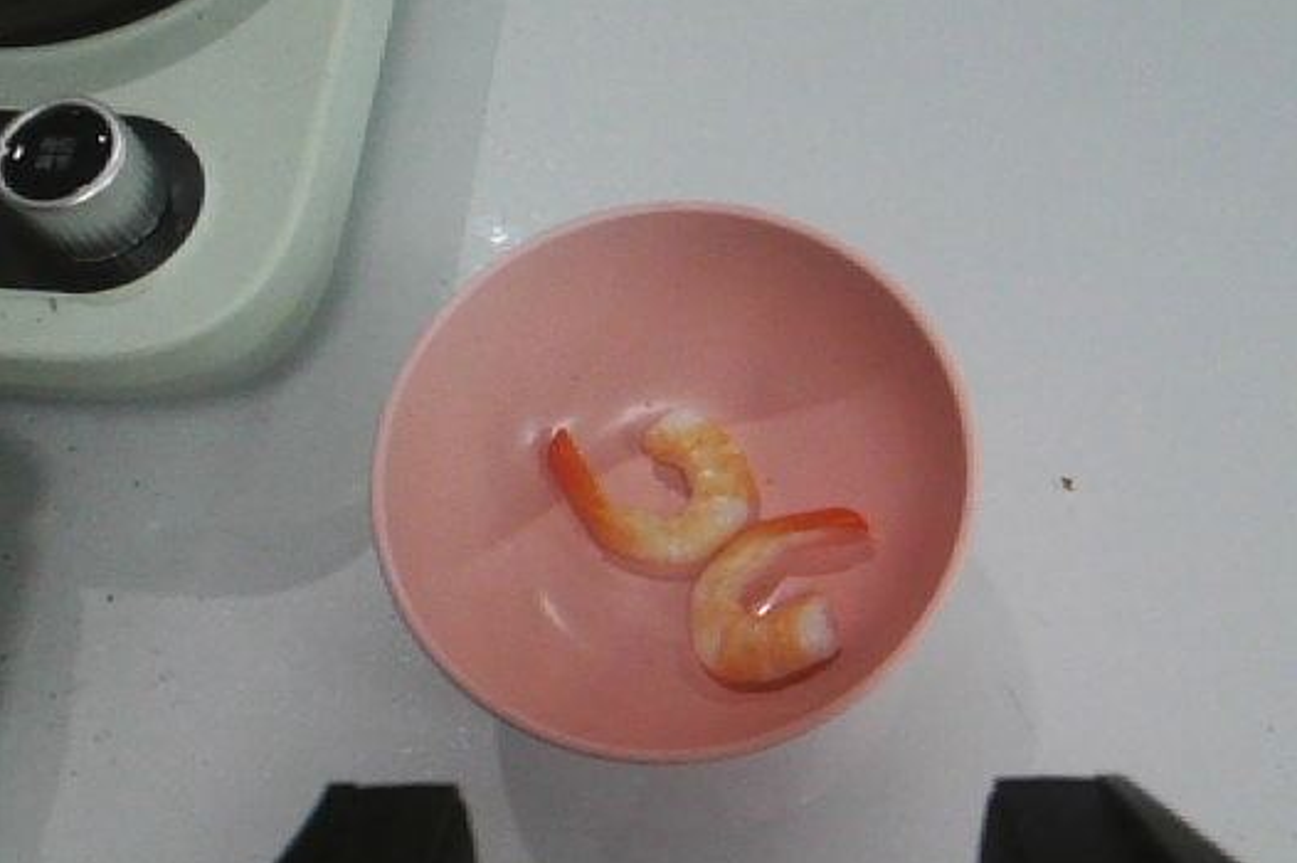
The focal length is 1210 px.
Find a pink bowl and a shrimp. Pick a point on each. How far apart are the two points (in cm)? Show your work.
Pink bowl: pixel (634, 314), depth ≈ 30.8 cm
Shrimp: pixel (753, 647), depth ≈ 29.4 cm
Offset in the image plane ≈ 8.8 cm
Depth offset = 30.8 − 29.4 = 1.4 cm
Distance = √(offset in the image plane² + depth offset²) = √(8.8² + 1.4²) = 8.9 cm
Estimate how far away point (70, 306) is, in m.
0.29
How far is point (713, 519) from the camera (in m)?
0.31
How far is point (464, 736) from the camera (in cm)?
31.2
